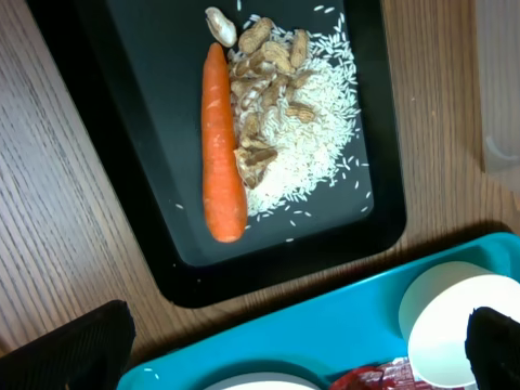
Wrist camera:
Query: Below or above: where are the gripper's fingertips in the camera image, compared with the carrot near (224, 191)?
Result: Below
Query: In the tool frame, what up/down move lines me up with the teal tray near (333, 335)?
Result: Down: 19.9 centimeters
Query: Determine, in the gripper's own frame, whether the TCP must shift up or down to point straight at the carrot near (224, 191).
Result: Down
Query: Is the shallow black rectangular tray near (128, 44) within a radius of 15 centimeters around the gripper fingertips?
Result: Nope
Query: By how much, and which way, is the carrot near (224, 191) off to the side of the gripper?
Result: Left: 5.2 centimeters
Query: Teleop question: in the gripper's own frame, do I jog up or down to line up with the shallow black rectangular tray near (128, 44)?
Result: Up
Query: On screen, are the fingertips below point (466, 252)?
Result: Yep
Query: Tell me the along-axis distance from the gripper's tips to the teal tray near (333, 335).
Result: 17.6 centimeters
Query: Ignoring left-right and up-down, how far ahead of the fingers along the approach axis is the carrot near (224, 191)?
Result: 14.9 centimeters
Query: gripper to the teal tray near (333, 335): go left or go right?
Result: Right
